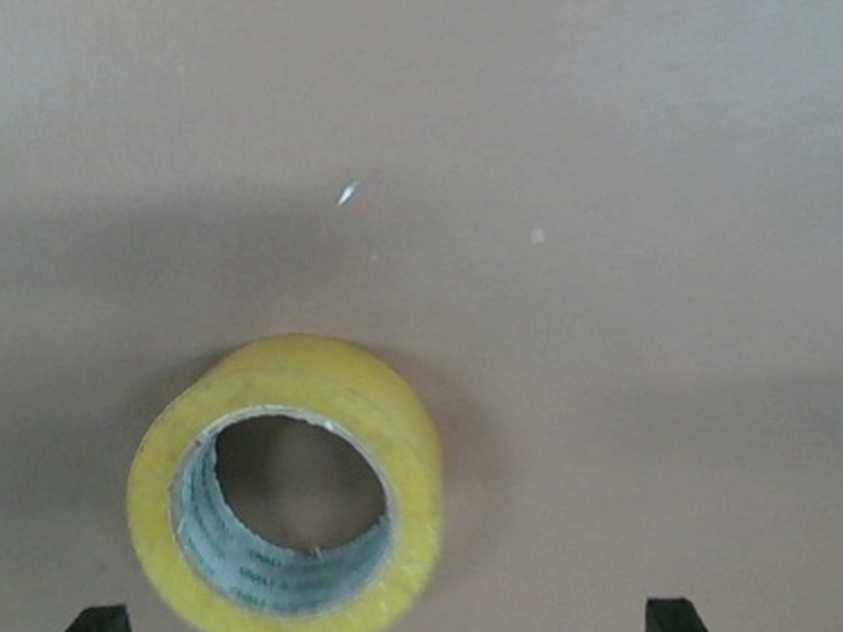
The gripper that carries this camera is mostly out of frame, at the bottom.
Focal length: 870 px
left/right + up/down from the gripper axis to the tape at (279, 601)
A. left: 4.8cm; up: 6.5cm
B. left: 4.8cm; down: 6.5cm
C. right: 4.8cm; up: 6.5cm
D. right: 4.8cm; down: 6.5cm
B.
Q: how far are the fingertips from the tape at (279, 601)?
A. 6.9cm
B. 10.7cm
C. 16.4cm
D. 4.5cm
C.
